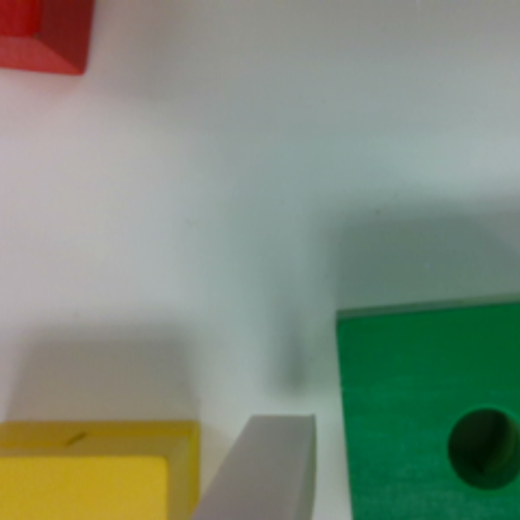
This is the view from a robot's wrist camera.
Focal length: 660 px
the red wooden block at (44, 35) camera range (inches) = 6
